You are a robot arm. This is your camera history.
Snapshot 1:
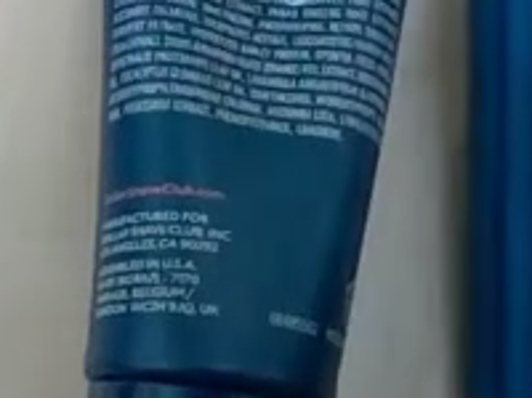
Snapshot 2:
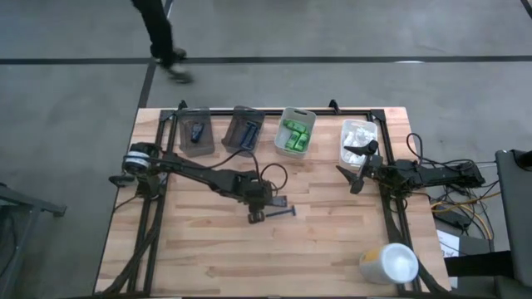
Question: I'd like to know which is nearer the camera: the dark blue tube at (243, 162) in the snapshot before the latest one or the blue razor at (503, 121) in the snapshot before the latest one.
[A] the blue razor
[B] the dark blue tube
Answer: B

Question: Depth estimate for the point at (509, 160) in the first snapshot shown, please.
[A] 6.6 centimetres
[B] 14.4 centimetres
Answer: B

